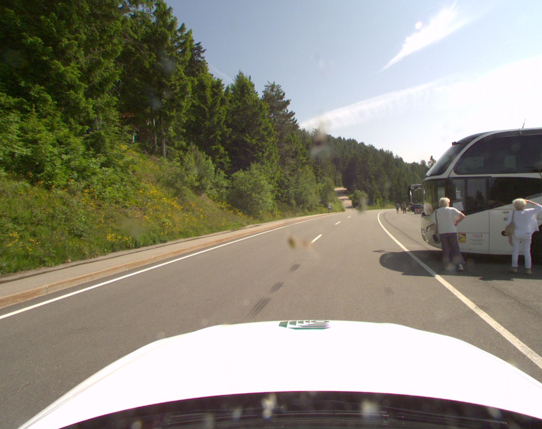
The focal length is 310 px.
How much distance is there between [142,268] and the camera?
823 cm

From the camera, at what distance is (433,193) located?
9.85 meters

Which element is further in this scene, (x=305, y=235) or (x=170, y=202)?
(x=170, y=202)

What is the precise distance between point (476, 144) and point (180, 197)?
16.4 m

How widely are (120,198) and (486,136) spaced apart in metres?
14.3

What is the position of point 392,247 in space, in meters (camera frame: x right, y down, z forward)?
(4.29, 1.12, 10.54)

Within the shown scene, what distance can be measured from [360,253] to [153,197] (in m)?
12.3

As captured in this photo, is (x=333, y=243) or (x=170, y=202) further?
(x=170, y=202)

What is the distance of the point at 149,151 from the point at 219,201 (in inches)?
300

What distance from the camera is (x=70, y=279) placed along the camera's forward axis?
262 inches

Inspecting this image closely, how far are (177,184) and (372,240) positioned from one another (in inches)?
554

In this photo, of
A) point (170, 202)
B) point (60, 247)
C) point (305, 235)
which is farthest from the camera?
point (170, 202)

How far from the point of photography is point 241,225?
72.7ft

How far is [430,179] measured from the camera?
788 cm

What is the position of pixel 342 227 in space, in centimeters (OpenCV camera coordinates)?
(472, 82, 1991)

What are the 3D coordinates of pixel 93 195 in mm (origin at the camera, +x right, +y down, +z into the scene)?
(-7212, -783, 13486)

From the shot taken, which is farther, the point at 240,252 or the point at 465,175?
the point at 240,252

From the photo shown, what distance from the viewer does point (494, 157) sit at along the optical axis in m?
9.13

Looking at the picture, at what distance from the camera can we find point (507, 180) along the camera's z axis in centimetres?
706

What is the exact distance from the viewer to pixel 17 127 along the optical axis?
419 inches

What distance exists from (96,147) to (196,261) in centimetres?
940

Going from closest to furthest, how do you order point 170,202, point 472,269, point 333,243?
point 472,269, point 333,243, point 170,202

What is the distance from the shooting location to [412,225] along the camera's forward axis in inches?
830
